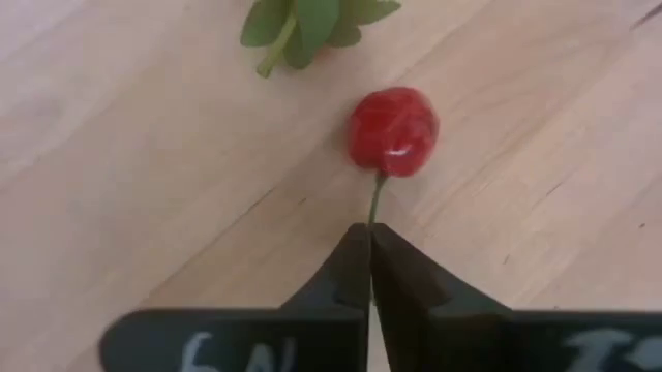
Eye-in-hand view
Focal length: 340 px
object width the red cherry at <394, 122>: 1.0in.
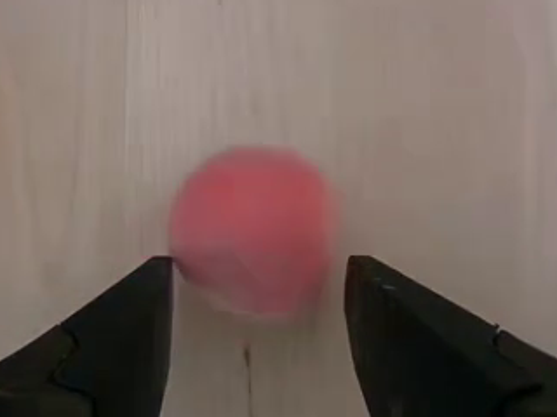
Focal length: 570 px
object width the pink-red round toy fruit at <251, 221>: 1.3in.
